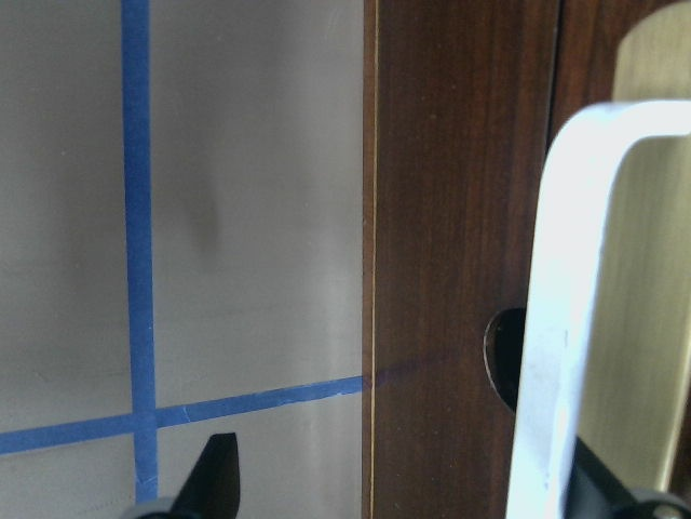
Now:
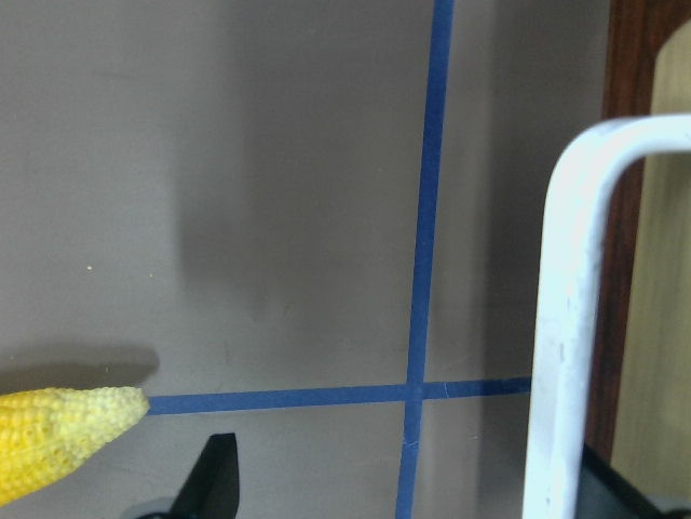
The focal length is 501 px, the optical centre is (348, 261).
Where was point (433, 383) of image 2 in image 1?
[168, 408]
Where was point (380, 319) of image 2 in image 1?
[87, 340]
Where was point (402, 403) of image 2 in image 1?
[129, 436]
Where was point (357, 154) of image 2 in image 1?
[27, 133]
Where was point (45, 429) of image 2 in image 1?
out of view
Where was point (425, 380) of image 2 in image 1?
[158, 405]
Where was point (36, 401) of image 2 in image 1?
out of view
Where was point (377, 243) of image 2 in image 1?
[71, 247]
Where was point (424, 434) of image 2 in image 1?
[164, 467]
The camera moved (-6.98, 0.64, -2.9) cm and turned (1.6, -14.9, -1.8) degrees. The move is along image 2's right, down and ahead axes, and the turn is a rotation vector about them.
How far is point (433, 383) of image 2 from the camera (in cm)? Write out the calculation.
Match in image 1: (168, 408)
Lens distortion: small
Corrected for the turn = (168, 408) rotated by (-1.6, 14.9, 1.8) degrees = (300, 411)
Parallax in x = 300 - 433 = -133 px
Pixels from centre = 300 - 348 = -48 px
Depth = (focal length * move right - pixels from centre * move ahead) / parallax = (501 * (-6.98) - (-48) * (-2.9)) / (-133) = (-3496.98 - 139.2) / (-133) = -3636.18 / (-133) = 27.3 cm
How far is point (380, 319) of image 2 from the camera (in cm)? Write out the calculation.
Match in image 1: (87, 340)
Lens distortion: small
Corrected for the turn = (87, 340) rotated by (-1.6, 14.9, 1.8) degrees = (233, 341)
Parallax in x = 233 - 380 = -147 px
Pixels from centre = 233 - 348 = -115 px
Depth = (focal length * move right - pixels from centre * move ahead) / parallax = (501 * (-6.98) - (-115) * (-2.9)) / (-147) = (-3496.98 - 333.5) / (-147) = -3830.48 / (-147) = 26.1 cm
